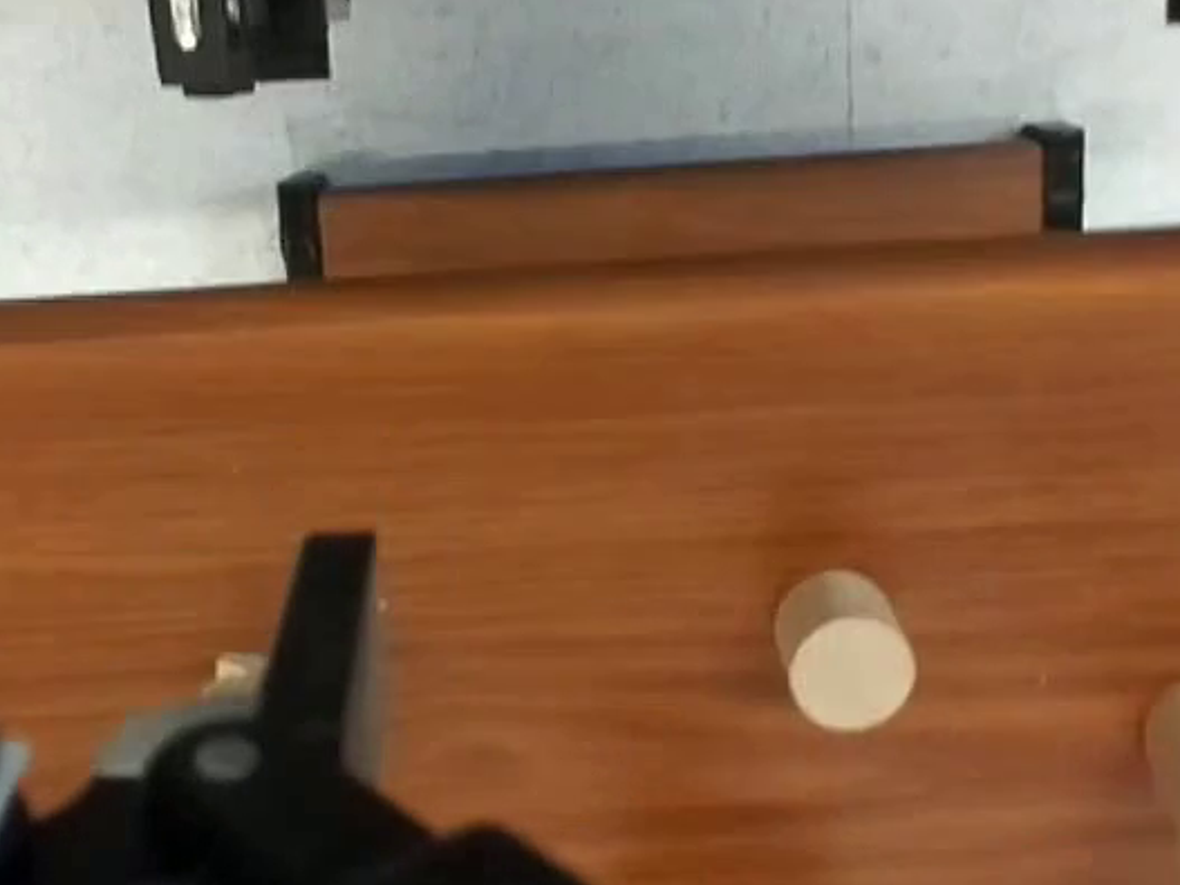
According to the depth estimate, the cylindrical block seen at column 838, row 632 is 38.4 cm from the camera.
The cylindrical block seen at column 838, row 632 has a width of 2.8 cm.
